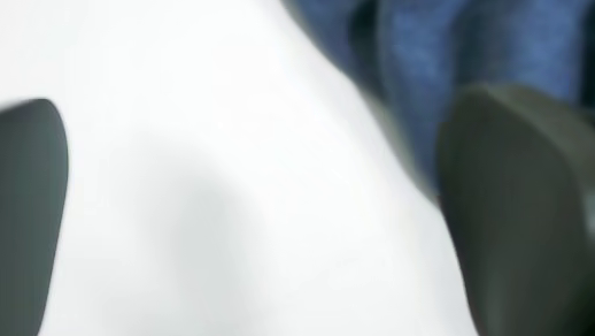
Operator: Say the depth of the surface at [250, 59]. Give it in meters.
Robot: Depth: 0.263 m.
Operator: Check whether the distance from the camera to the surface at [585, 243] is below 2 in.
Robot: no
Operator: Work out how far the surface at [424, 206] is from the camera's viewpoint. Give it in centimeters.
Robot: I'd say 22.9 cm.
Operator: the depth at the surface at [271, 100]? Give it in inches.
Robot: Estimated at 10.0 in.
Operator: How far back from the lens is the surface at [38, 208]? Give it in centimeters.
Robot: 9.5 cm.
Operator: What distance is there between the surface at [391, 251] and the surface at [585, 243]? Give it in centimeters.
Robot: About 15.4 cm.
